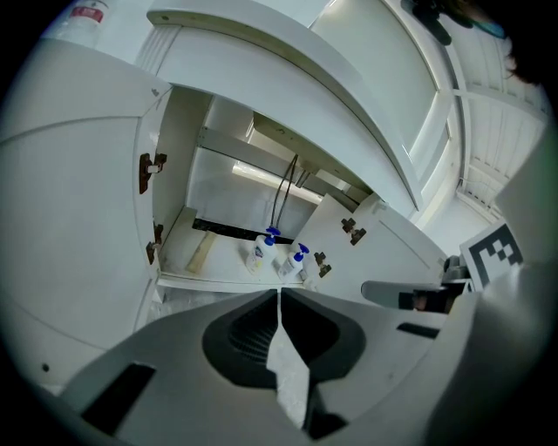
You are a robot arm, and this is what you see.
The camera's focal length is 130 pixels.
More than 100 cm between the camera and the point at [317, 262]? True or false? false
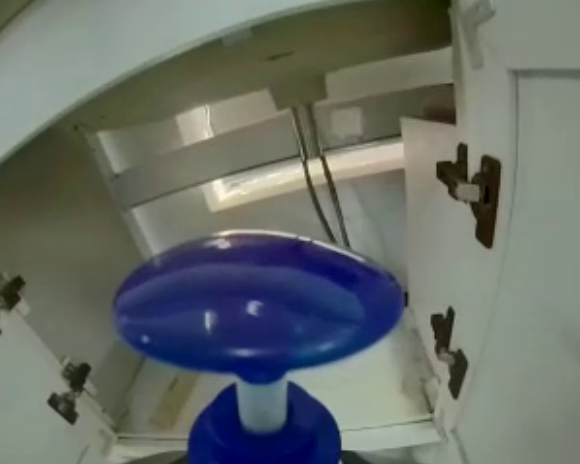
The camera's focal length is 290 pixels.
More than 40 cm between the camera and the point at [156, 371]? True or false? true
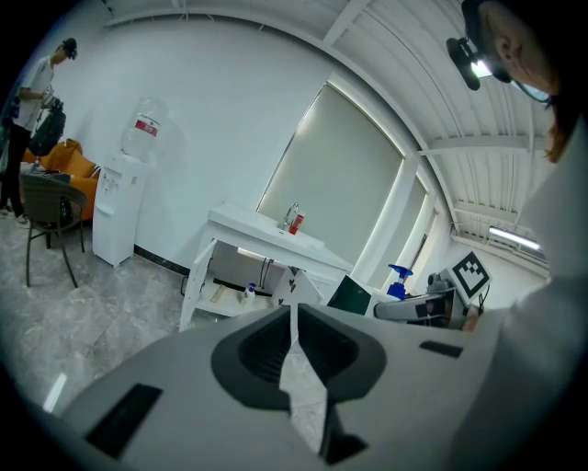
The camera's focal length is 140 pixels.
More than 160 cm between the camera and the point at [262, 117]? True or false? false
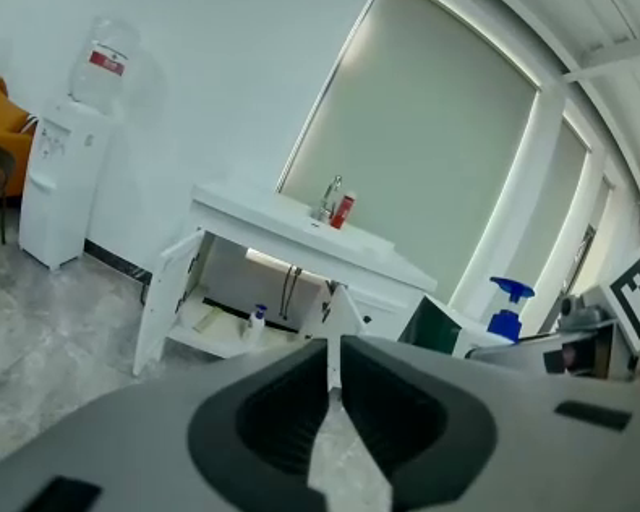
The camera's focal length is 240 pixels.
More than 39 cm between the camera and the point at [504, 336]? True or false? false
